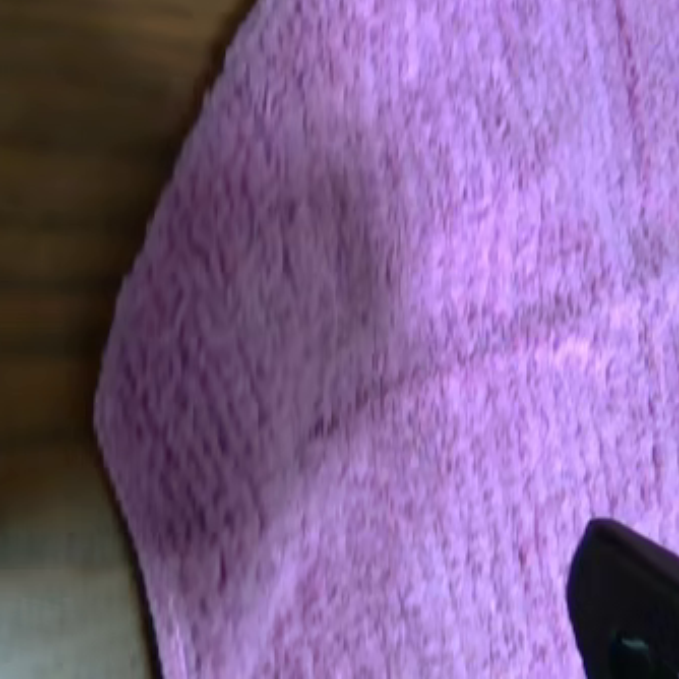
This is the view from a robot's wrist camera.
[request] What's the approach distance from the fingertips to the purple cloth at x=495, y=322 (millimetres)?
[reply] For the fingertips to be even with the purple cloth at x=495, y=322, the arm must advance 71 millimetres.
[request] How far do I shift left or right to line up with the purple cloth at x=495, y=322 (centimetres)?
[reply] The horizontal offset in the image from the tool tip to the purple cloth at x=495, y=322 is 5.6 centimetres to the right.
